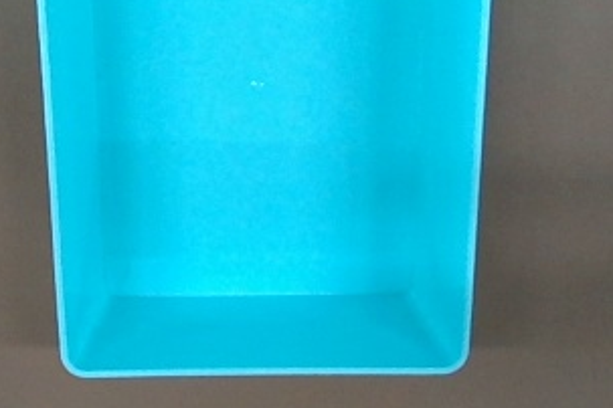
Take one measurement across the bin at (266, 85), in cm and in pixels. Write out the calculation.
Physical span ≈ 21.7 cm
Edge pixels: (43, 87), (486, 83)
Apparent span = √((486 - 43)² + (87 - 83)²) = 443 px
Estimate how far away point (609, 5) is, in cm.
45.7
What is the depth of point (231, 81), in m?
0.48
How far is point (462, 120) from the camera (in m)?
0.40
